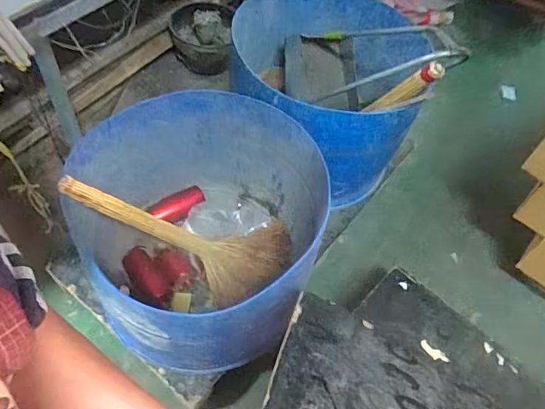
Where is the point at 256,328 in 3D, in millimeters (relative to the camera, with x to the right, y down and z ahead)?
(-35, 269, 1005)

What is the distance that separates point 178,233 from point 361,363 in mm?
518

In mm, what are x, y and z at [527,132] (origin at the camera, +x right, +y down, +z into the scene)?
(1003, -281, 1864)

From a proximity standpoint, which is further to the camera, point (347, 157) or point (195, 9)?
point (195, 9)

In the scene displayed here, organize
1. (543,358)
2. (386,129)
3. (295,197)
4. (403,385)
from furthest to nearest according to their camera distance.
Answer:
(543,358)
(295,197)
(386,129)
(403,385)

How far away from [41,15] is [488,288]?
150.6cm

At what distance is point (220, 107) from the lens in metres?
1.192

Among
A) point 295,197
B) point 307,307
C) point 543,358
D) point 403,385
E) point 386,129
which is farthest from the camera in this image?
point 543,358

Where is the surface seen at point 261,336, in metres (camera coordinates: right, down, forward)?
(-0.025, 0.301, 1.061)

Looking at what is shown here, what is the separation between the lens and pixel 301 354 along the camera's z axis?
2.335 ft

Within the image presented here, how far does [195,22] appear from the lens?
1771mm

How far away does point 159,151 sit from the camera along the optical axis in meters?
1.290

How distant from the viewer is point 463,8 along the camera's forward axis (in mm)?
2306

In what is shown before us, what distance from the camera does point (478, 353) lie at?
1.221m

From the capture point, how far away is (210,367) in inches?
45.19

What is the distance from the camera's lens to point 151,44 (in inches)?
70.71

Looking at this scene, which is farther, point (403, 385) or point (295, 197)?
point (295, 197)

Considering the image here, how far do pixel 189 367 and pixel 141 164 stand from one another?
555 mm

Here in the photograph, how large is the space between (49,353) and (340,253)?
1226mm

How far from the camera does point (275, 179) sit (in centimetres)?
133.5

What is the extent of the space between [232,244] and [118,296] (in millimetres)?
407

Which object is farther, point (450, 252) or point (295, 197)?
point (450, 252)

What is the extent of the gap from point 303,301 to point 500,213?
1.119 meters
